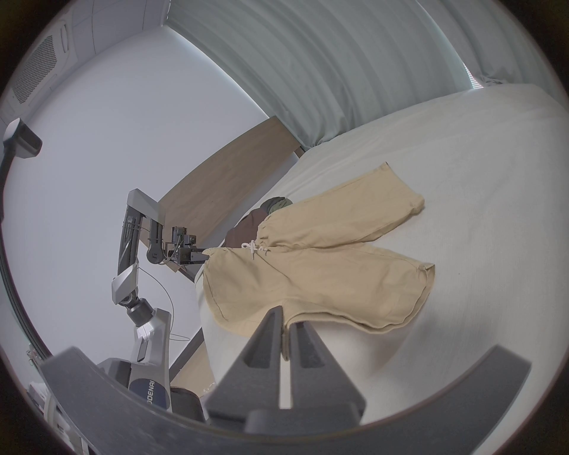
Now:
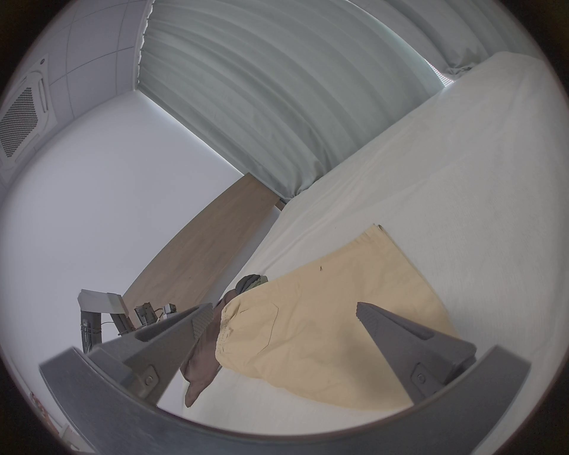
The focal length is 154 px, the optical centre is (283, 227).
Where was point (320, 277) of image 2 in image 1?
[342, 190]
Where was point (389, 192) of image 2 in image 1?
[398, 148]
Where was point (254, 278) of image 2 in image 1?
[278, 199]
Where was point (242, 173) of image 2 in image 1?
[268, 116]
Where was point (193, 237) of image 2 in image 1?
[218, 166]
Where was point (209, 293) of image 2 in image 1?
[228, 217]
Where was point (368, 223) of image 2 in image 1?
[380, 162]
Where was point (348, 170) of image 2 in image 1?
[370, 131]
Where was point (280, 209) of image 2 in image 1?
[299, 155]
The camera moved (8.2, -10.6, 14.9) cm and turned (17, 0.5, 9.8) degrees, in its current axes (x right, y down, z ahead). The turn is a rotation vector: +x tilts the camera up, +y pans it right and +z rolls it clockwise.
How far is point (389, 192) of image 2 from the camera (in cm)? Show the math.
Match in image 1: (398, 148)
Lens distortion: too large to triangulate
Estimated depth ≈ 30.8 cm
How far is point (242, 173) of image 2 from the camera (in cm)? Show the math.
Match in image 1: (268, 116)
Lens distortion: too large to triangulate
Estimated depth ≈ 139.7 cm
